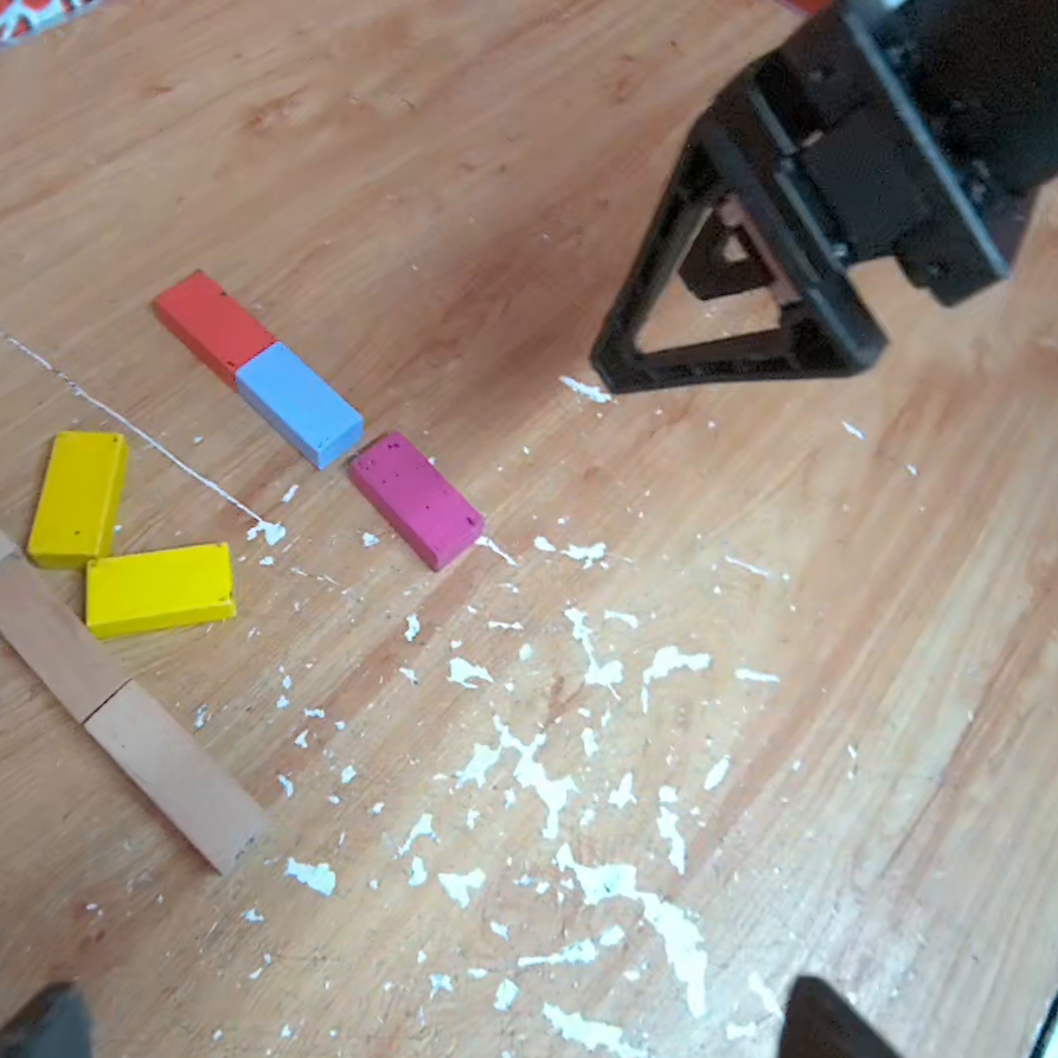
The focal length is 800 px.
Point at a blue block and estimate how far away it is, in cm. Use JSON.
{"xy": [282, 388], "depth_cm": 37.9}
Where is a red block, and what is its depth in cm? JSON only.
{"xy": [211, 322], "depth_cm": 39.6}
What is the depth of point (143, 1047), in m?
0.268
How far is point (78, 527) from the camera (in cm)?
34.0
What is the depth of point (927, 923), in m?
0.305
